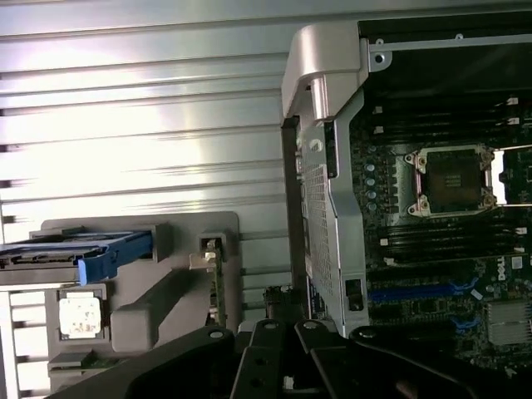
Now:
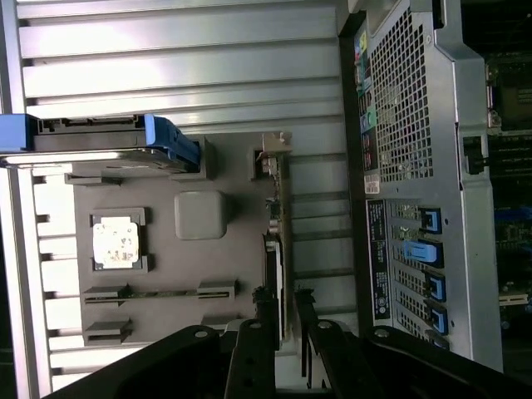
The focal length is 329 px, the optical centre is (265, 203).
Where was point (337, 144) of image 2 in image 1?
[282, 222]
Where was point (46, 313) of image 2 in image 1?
[19, 376]
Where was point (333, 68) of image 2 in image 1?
[279, 153]
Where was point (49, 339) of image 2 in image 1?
[21, 398]
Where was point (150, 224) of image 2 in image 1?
[113, 295]
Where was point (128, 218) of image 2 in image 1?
[91, 293]
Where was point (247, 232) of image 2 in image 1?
[200, 303]
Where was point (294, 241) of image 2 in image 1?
[245, 310]
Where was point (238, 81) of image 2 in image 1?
[192, 164]
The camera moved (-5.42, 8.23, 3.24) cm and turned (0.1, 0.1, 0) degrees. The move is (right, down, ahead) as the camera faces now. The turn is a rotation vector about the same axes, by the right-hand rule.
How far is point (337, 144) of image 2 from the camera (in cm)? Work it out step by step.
Same point in image 1: (282, 222)
Lens distortion: small
Without the rotation = (282, 222) rotated by (-0.1, -0.1, 0) degrees = (281, 223)
Parallax in y = 223 - 144 = 79 px
Pixels from centre = 223 - 203 = 20 px
Depth = (focal length * move down - pixels from centre * move ahead) / parallax = (329 * 8.23 - 20 * 3.24) / 79 = (2707.67 - 64.8) / 79 = 2642.87 / 79 = 33.5 cm
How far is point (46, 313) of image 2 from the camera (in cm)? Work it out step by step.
Same point in image 1: (19, 376)
Lens distortion: small
Without the rotation = (19, 376) rotated by (-0.1, -0.1, 0) degrees = (18, 377)
Parallax in y = 377 - 313 = 64 px
Pixels from centre = 377 - 203 = 174 px
Depth = (focal length * move down - pixels from centre * move ahead) / parallax = (329 * 8.23 - 174 * 3.24) / 64 = (2707.67 - 563.76) / 64 = 2143.91 / 64 = 33.5 cm
